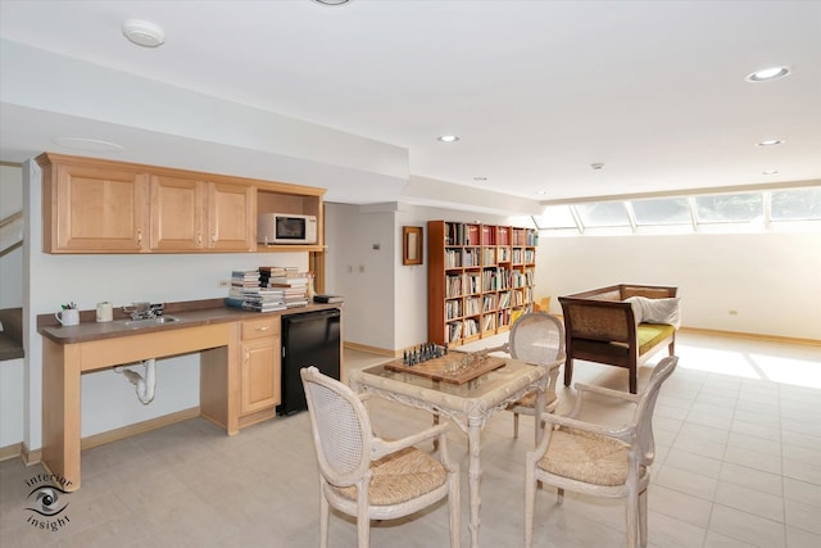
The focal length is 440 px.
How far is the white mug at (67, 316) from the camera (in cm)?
294.9
